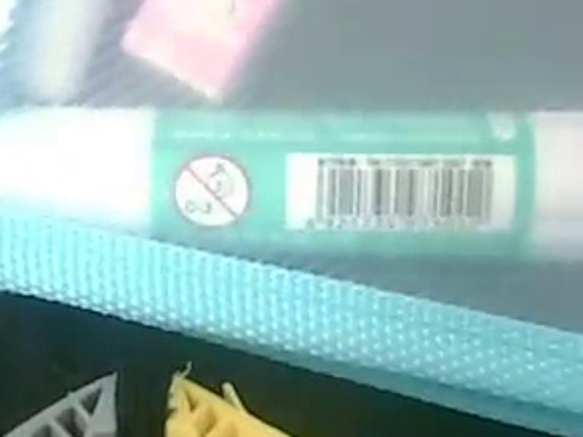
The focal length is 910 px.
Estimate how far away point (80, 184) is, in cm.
12.4
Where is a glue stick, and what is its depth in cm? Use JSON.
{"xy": [338, 182], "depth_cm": 12.3}
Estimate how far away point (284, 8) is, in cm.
13.5
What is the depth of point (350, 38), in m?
0.13
